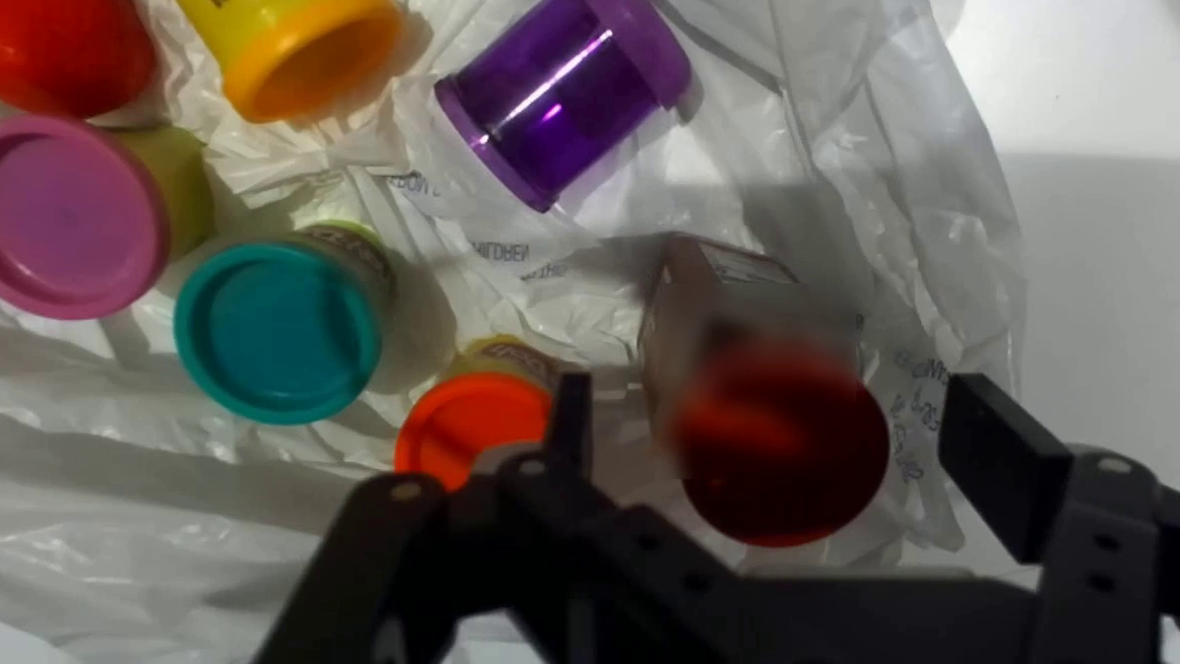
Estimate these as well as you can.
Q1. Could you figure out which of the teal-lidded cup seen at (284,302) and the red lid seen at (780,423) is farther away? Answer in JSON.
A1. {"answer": "teal-lidded cup"}

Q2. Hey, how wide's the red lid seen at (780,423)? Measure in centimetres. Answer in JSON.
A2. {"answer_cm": 4}

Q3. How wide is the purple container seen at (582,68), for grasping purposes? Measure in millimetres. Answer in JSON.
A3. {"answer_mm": 41}

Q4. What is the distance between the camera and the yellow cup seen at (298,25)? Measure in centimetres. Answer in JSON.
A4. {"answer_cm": 18}

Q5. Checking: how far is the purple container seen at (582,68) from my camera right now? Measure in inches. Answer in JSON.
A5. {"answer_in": 8}

